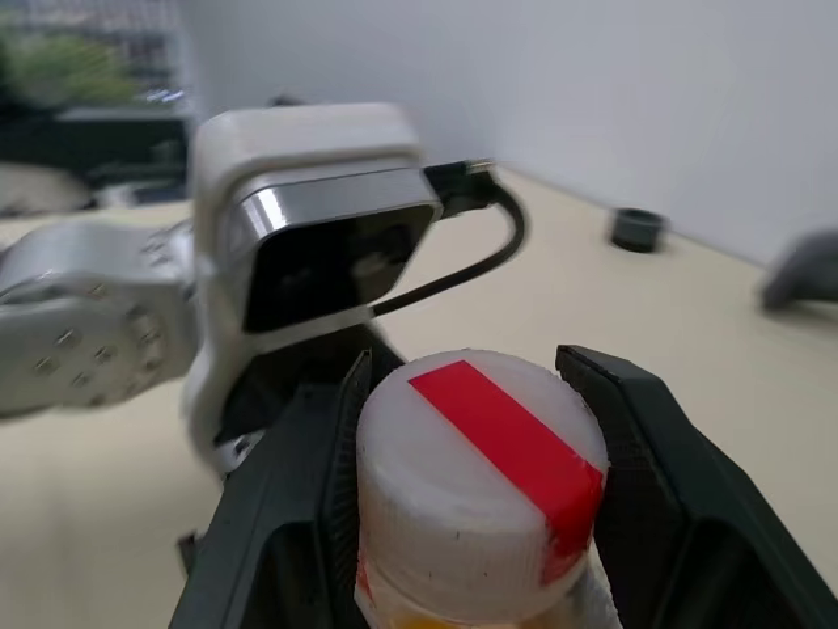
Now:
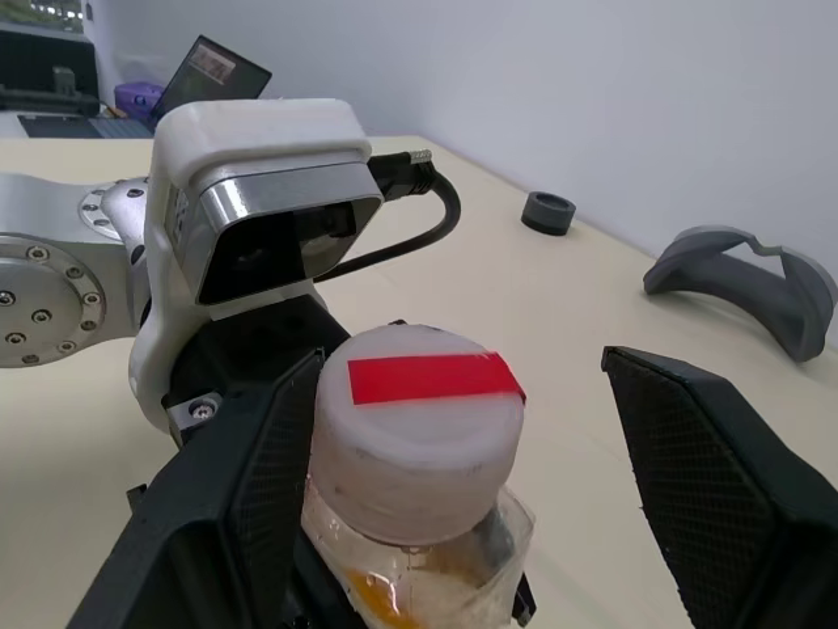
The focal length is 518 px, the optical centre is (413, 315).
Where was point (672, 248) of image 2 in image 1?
[793, 257]
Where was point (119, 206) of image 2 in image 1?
[177, 246]
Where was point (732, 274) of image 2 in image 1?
out of view
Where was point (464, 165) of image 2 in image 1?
[541, 190]
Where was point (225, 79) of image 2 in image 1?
hidden
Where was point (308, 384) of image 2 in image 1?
on the gripper
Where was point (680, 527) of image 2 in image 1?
on the gripper
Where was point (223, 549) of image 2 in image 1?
on the gripper
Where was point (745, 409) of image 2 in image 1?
on the gripper
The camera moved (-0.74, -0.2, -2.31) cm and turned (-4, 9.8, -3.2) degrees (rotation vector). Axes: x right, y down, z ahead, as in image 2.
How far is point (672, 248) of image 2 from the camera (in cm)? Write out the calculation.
Same point in image 1: (793, 257)
Lens distortion: small
With the camera's turn undone = (793, 257) rotated by (4, -9.8, 3.2) degrees = (677, 245)
Shift in x = 677 - 672 = 5 px, too small to triangulate
Estimated depth ≈ 53.7 cm
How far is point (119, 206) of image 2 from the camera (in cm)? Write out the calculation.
Same point in image 1: (177, 246)
Lens distortion: small
With the camera's turn undone = (177, 246) rotated by (4, -9.8, 3.2) degrees = (61, 182)
Shift in x = 61 - 119 = -58 px
Pixels from centre = 61 - 413 = -352 px
Depth = (focal length × move right - pixels from centre × move ahead) / shift = (518 × (-0.74) - (-352) × (-2.31)) / (-58) = (-383.32 - 813.12) / (-58) = -1196.44 / (-58) = 20.6 cm
